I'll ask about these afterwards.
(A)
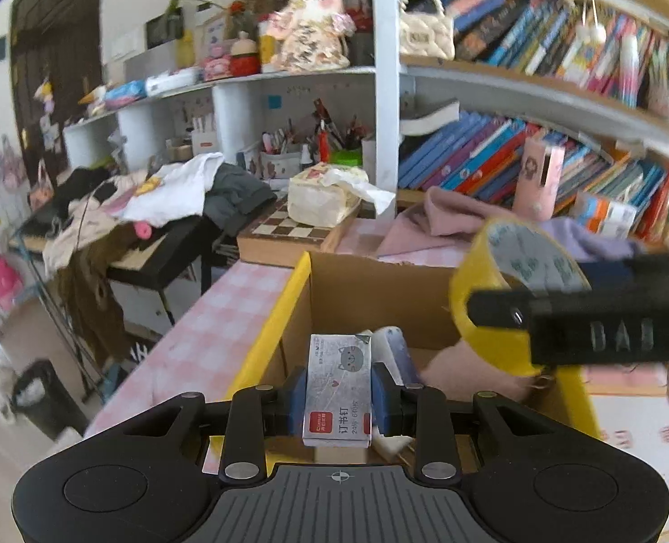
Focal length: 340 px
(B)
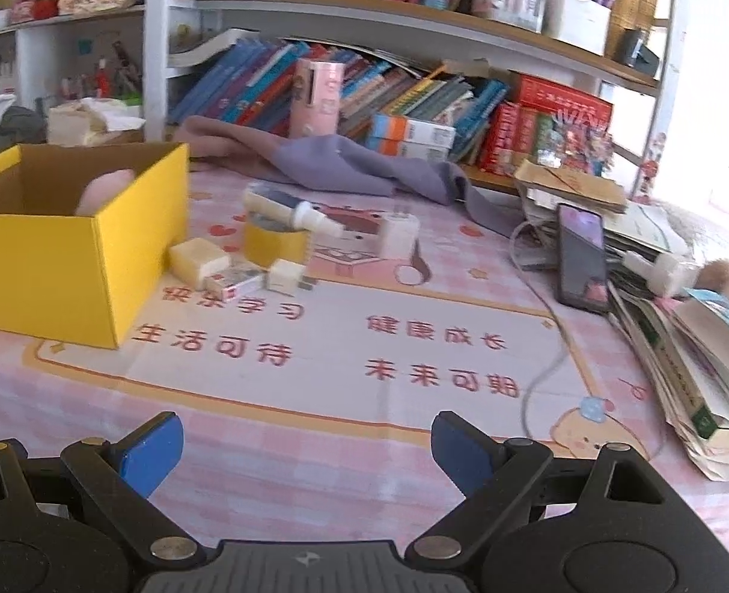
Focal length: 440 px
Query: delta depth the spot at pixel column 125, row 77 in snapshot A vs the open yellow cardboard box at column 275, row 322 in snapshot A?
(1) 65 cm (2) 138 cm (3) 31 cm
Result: 1
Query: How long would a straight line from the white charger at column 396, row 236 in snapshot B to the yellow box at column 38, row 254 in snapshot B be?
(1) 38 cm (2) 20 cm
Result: 1
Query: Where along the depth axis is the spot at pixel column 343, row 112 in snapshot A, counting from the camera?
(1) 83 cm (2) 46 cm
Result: 1
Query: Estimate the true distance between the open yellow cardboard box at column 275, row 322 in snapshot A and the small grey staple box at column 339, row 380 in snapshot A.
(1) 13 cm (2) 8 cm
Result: 1
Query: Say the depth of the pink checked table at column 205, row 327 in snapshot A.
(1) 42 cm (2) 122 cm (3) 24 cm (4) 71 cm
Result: 1
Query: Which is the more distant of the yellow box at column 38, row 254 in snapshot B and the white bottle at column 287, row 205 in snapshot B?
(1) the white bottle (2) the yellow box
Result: 1
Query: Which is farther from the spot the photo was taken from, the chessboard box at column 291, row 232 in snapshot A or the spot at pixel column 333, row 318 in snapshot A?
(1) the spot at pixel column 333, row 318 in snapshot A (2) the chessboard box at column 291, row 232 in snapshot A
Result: 2
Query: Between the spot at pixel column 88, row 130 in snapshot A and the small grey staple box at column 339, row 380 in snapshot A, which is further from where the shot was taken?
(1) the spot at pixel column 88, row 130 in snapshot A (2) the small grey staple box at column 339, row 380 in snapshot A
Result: 1
